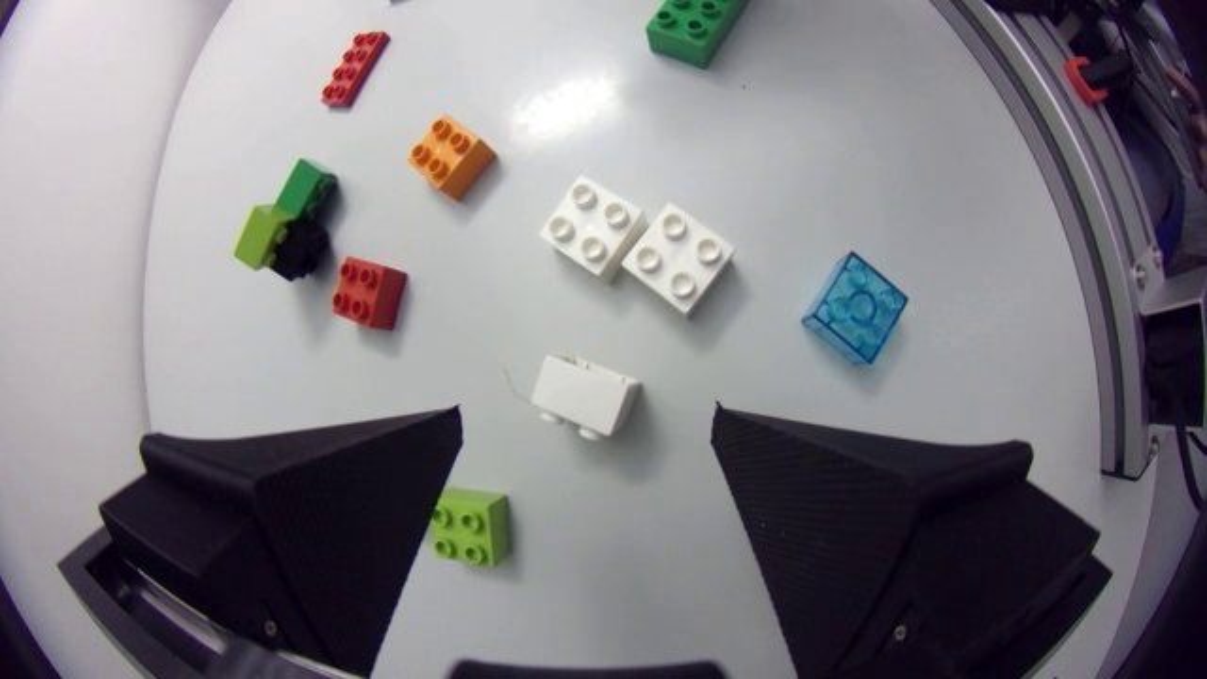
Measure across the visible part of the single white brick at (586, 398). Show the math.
Actual span: about 3.4 cm
Edges: (538, 379), (627, 415)
Apparent span = sqrt((627 - 538)^2 + (415 - 379)^2) = 96 px
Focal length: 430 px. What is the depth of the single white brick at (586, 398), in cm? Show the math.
Distance from the camera = focal length * actual span / apparent span = 430 * 3.4 / 96 = 15.2 cm
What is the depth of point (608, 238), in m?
0.163
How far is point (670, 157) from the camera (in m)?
0.181
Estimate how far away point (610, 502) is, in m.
0.169
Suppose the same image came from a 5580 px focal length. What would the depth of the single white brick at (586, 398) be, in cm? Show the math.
Distance from the camera = focal length * actual span / apparent span = 5580 * 3.4 / 96 = 197.6 cm
